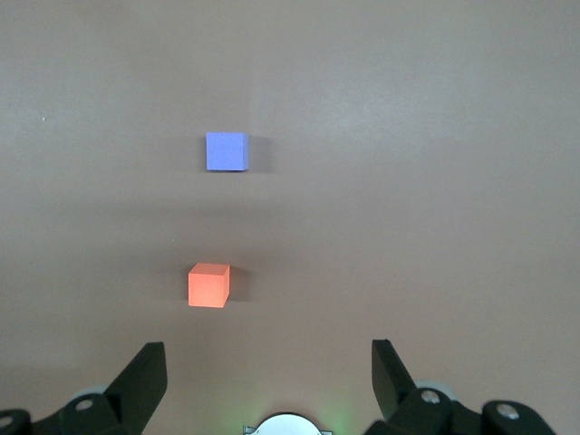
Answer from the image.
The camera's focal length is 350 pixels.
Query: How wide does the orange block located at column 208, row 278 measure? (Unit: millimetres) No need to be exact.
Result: 69
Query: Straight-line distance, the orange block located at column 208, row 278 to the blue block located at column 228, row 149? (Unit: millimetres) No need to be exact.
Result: 225
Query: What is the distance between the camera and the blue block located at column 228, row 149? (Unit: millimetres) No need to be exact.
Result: 565
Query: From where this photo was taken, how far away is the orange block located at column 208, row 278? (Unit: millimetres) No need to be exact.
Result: 609
